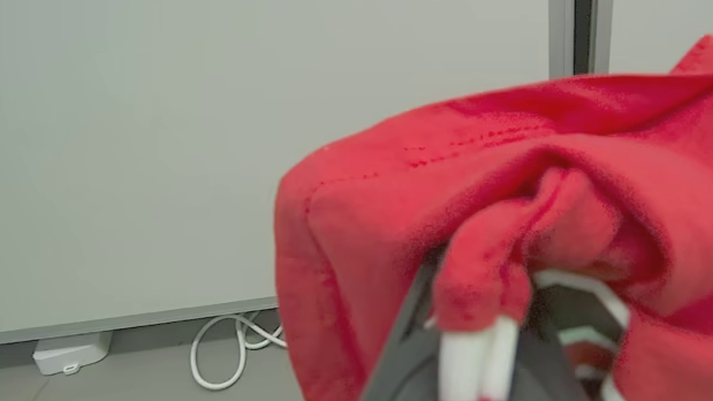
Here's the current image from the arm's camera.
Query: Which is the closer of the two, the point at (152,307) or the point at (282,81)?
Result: point at (282,81)
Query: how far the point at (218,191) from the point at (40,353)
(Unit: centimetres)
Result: 40.4
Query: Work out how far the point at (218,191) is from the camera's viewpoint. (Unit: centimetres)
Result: 78.1
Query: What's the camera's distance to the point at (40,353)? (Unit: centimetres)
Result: 93.1
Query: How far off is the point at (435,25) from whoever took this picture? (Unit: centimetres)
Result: 65.9
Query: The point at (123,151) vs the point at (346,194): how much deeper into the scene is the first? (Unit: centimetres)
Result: 65.7
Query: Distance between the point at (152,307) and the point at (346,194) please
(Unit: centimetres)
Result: 83.9
